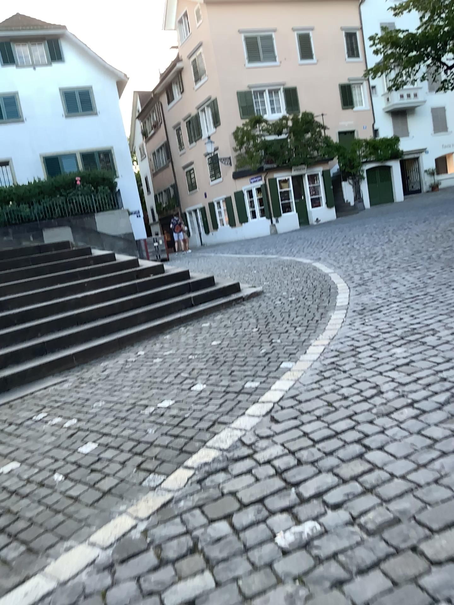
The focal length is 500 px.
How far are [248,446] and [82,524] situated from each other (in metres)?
0.95

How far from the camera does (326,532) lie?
1.96 metres

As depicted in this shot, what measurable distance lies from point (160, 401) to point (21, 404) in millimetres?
1296

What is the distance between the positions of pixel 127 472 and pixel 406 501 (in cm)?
146

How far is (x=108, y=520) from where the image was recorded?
2348 millimetres

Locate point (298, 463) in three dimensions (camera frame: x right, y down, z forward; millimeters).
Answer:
(360, 837, 2520)

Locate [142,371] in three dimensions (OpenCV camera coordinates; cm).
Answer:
(-77, 69, 464)

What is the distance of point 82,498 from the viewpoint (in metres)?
2.56

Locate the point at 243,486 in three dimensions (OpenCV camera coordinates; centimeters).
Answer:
(8, 91, 241)

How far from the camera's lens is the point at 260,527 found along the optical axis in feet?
6.82

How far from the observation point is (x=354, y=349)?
4.11 meters

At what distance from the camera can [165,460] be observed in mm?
2822

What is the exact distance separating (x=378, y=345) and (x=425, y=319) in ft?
2.37

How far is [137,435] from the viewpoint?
3203mm

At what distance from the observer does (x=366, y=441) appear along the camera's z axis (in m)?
2.58

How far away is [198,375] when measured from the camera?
13.9 ft

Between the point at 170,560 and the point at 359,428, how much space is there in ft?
4.13
